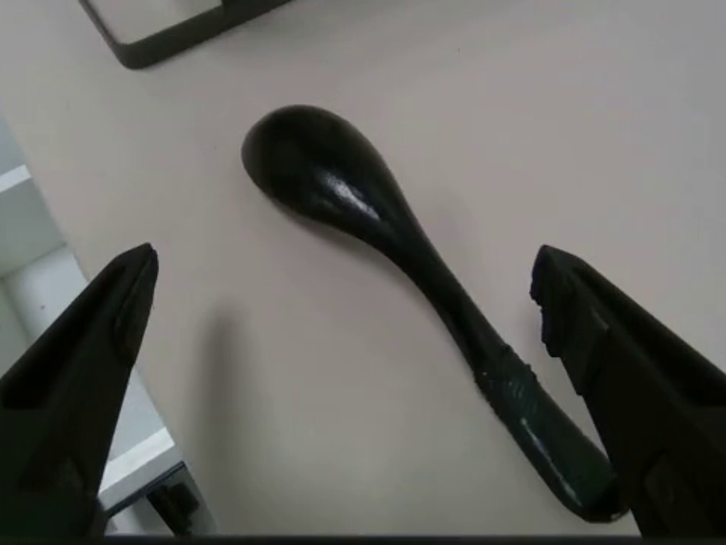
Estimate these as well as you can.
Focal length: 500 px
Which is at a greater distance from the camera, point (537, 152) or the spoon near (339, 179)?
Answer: Point (537, 152)
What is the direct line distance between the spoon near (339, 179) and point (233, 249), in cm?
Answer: Approx. 4.6 cm
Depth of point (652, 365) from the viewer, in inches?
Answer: Approx. 3.5 in
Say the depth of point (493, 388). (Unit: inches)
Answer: Approx. 6.1 in
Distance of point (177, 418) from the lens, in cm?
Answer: Approx. 14.8 cm
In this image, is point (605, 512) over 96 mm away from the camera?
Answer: Yep
